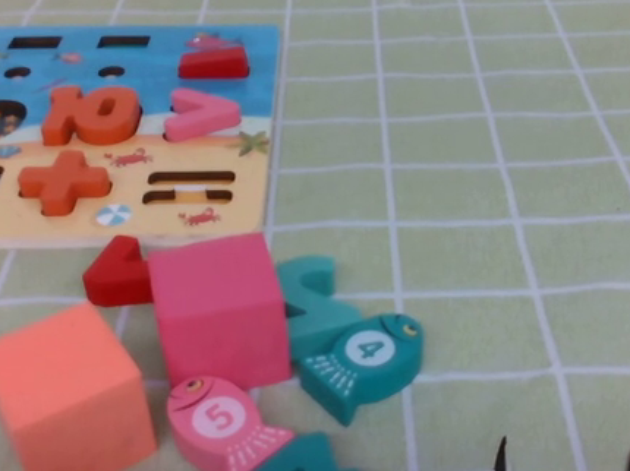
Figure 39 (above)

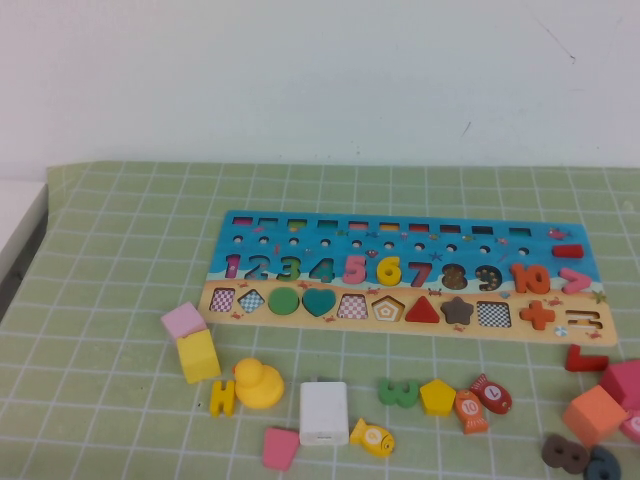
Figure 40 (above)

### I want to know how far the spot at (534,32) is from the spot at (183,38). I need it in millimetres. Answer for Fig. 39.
189 millimeters.

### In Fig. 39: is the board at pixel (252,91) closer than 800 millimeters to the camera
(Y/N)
Y.

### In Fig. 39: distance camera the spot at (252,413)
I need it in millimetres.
260 millimeters.

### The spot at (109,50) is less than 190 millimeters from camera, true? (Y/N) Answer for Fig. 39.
N.

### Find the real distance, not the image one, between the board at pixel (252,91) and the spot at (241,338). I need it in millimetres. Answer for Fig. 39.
195 millimeters.

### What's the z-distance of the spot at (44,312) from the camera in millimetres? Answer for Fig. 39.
317 millimeters.

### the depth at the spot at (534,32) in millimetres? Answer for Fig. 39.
486 millimeters.

